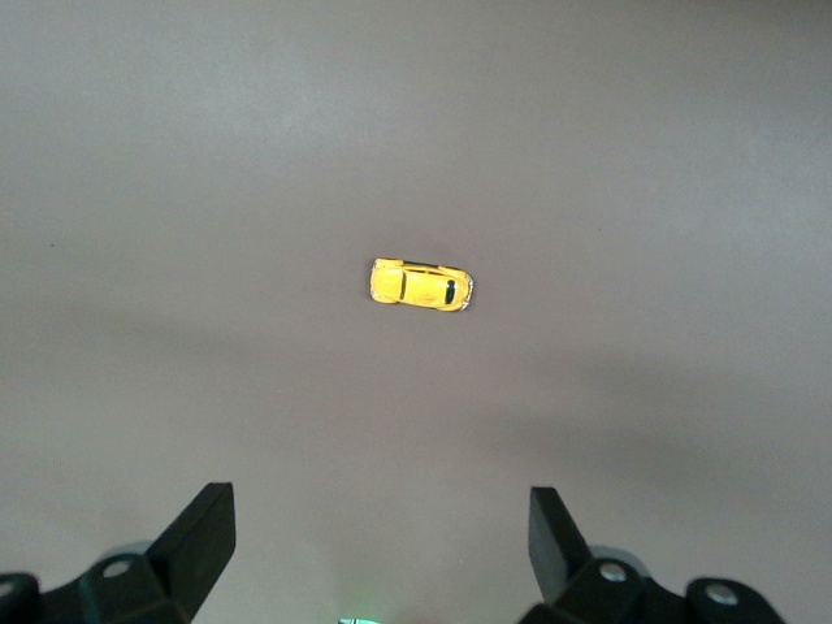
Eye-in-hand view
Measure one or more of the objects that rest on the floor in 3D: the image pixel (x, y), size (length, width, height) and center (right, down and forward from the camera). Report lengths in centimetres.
- yellow toy car: [441, 287]; [10.7, 4.6, 3.6]; [0.7, -3.0, 53.9] cm

